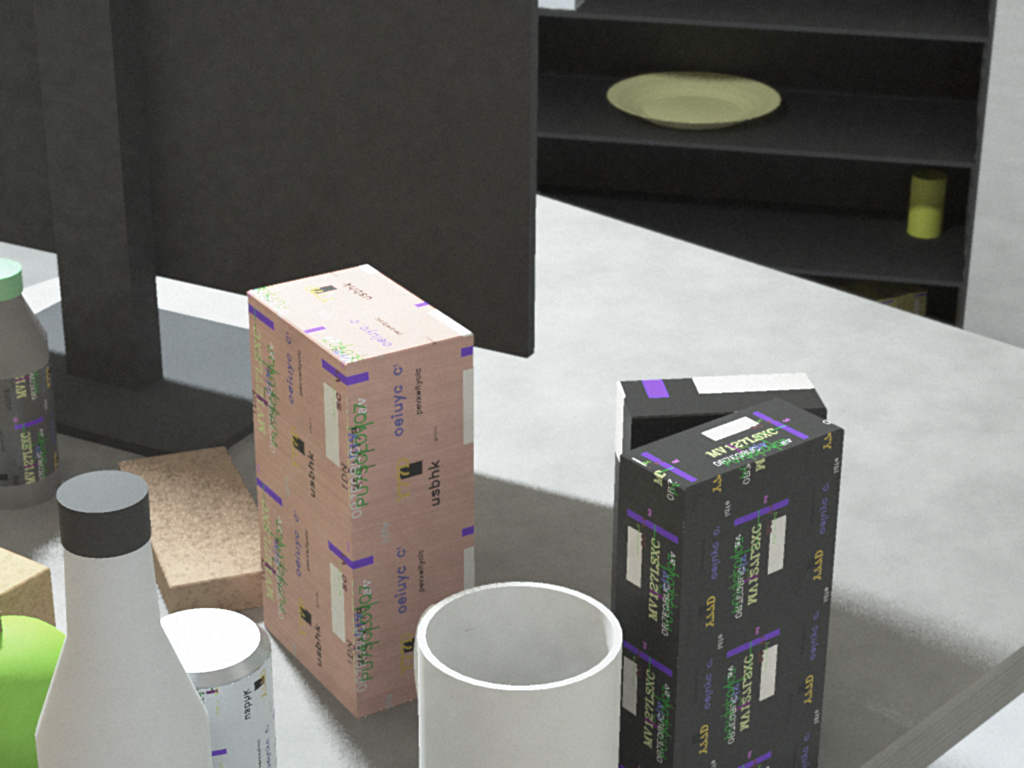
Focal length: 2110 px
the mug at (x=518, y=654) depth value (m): 0.896
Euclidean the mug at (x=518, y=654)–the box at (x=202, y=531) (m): 0.270
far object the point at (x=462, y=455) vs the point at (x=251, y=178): point at (x=251, y=178)
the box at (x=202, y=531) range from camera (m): 1.106
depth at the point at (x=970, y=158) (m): 2.630
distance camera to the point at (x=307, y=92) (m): 1.177
